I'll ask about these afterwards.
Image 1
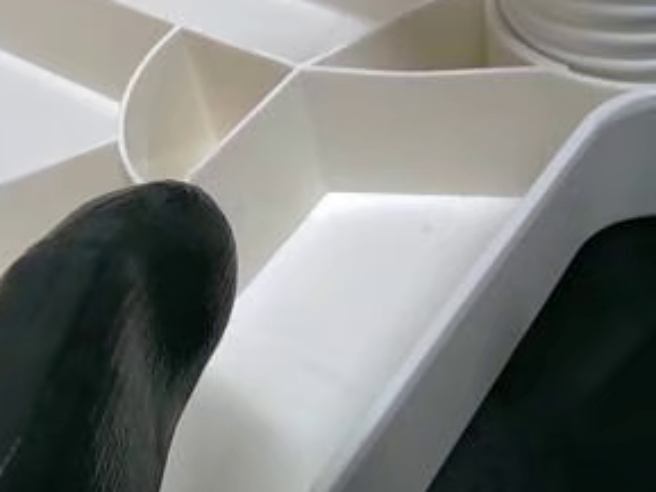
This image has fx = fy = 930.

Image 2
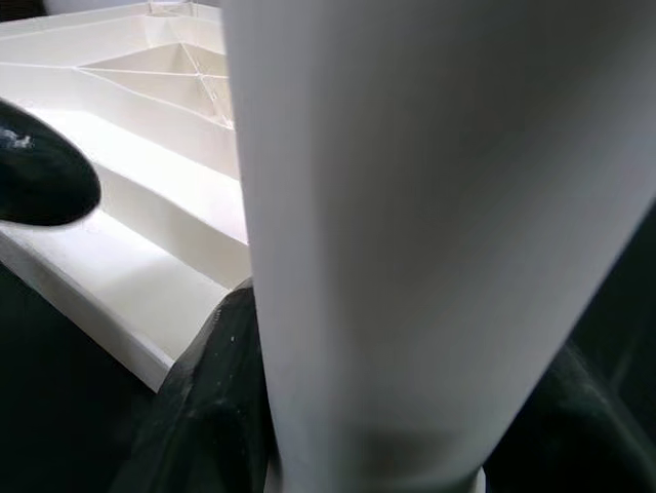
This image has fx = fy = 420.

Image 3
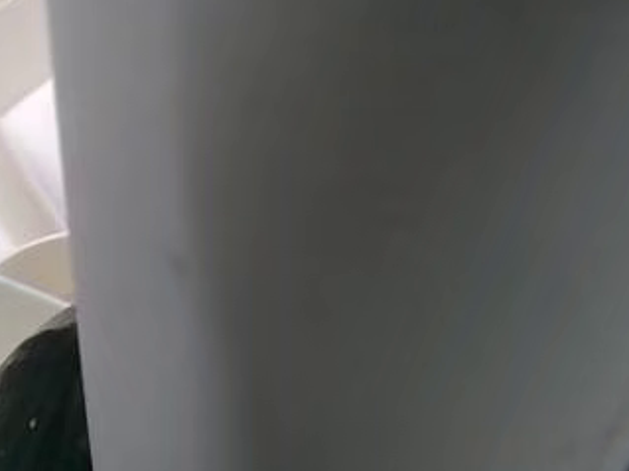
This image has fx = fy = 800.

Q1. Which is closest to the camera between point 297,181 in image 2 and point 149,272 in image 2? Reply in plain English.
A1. Point 297,181 in image 2, it seems.

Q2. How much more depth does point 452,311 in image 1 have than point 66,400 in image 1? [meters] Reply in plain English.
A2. Something like 0.055 meters.

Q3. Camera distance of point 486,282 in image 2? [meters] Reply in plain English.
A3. About 0.052 meters.

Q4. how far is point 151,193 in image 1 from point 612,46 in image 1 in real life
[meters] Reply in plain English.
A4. Looks like 0.075 meters.

